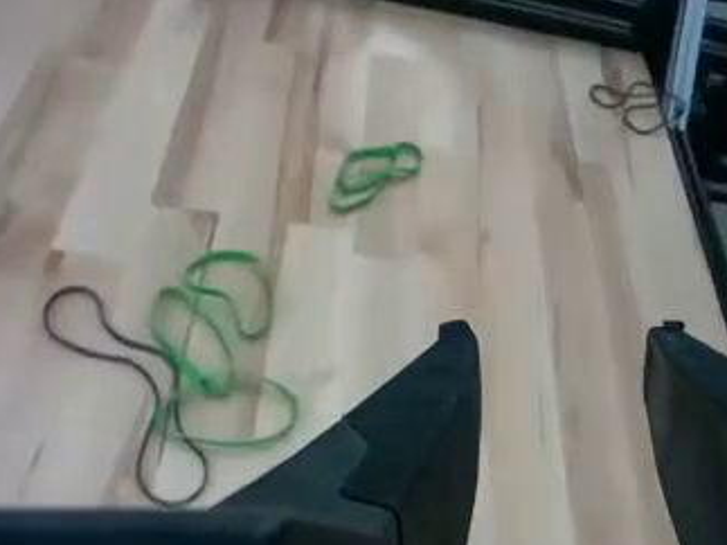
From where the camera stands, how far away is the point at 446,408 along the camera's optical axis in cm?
7.8

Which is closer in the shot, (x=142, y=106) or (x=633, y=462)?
(x=633, y=462)

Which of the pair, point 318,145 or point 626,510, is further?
point 318,145

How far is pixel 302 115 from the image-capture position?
1.848 feet

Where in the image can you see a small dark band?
(629,102)

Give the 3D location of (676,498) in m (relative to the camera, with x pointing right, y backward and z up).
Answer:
(0.039, -0.088, -0.029)

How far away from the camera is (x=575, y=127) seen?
0.610m

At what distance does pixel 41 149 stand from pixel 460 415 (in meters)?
0.486

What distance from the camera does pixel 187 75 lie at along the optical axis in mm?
571

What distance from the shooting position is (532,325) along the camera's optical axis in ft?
1.571

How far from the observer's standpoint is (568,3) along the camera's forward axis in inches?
27.39

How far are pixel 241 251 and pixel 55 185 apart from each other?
0.122 m

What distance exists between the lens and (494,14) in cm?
67.6

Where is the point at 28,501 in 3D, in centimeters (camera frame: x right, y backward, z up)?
(-15.4, -38.2, -10.7)

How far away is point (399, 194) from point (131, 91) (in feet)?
0.672

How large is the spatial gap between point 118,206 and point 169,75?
13.0cm

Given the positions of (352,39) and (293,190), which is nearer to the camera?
(293,190)

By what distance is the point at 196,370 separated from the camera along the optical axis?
432mm
